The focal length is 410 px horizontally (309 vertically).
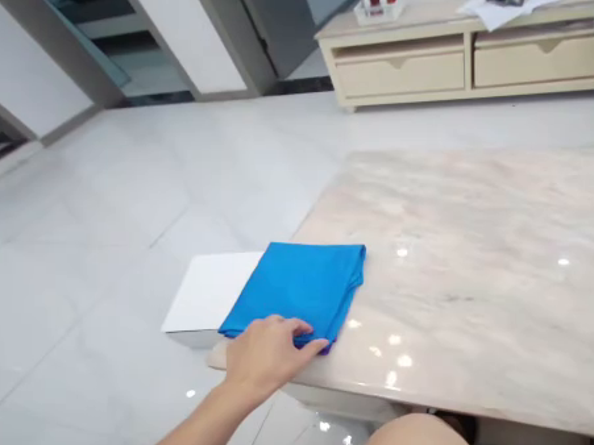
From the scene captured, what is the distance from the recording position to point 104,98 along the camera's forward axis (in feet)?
11.433

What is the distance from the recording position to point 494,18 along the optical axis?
5.459ft

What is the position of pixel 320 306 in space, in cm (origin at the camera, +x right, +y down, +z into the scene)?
(3.4, 16.3, 58.7)

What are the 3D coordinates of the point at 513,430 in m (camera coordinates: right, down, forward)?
(0.388, 0.498, 0.615)

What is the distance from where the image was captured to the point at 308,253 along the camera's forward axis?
0.678 m

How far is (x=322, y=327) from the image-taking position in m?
0.559

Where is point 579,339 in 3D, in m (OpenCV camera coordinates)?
(0.346, 0.186, 0.429)

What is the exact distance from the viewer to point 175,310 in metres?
1.142

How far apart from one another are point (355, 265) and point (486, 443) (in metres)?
0.540

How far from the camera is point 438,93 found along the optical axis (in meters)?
1.985

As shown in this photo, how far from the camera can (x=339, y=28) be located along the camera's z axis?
1931 mm

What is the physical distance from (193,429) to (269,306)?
0.919 ft

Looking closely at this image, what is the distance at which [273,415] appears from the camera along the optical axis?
0.904 m

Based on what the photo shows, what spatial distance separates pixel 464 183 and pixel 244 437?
878mm

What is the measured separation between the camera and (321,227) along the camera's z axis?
802mm
